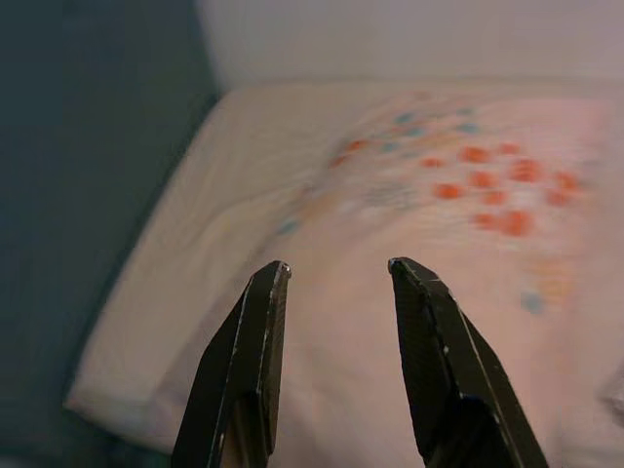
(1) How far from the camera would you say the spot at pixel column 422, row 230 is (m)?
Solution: 0.404
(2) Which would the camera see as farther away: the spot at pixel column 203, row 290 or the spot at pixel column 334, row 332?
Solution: spot at pixel column 203, row 290
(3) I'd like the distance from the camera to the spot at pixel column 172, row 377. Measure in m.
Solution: 0.444
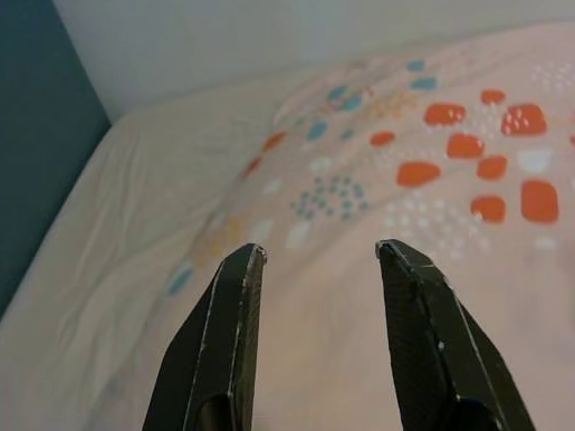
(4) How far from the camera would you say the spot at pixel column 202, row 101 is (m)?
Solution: 0.859
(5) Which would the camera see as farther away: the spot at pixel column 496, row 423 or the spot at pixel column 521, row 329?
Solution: spot at pixel column 521, row 329
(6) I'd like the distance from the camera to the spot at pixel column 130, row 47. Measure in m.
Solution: 0.841
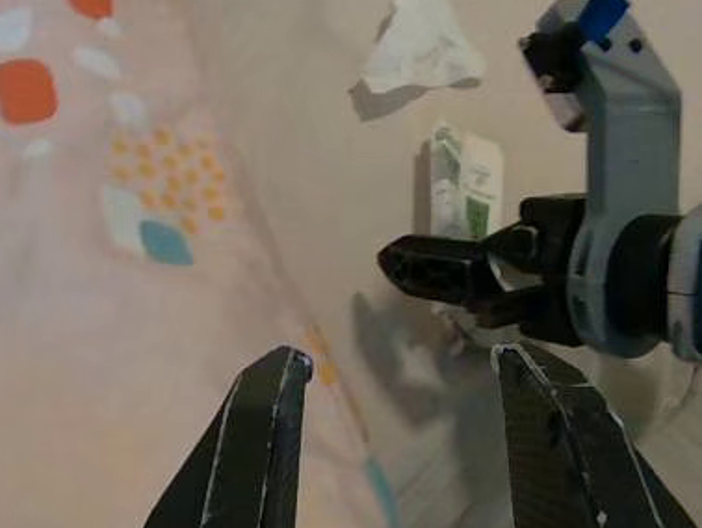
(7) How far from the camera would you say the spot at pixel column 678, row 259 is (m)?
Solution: 0.253
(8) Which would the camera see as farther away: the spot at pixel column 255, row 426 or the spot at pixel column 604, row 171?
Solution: spot at pixel column 604, row 171
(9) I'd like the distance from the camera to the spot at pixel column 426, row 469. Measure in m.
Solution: 0.337
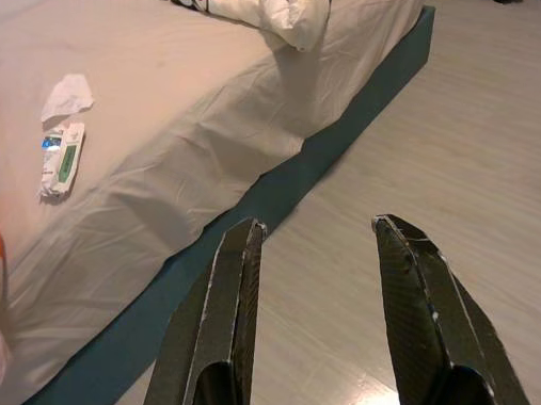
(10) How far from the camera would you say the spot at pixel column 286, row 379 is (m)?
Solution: 0.806
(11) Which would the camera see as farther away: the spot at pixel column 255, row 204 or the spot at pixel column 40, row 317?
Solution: spot at pixel column 255, row 204
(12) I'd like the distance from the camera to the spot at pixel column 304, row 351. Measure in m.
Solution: 0.832
